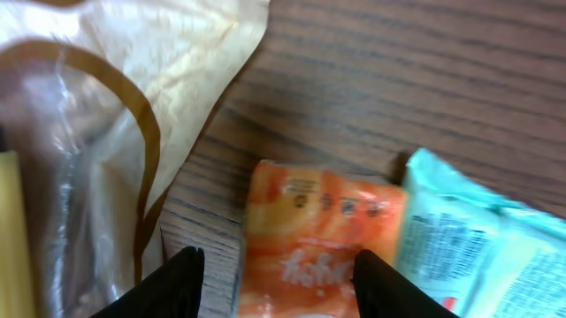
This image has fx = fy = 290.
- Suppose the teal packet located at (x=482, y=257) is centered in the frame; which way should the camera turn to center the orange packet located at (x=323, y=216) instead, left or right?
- left
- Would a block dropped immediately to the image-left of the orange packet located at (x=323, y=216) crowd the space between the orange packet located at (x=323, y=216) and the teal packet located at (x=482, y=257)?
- no
